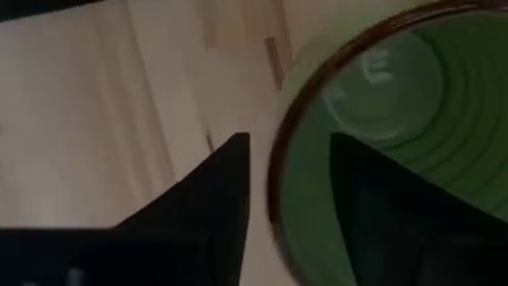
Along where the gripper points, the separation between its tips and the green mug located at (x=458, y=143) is 1.1 in.
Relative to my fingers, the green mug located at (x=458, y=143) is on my right.
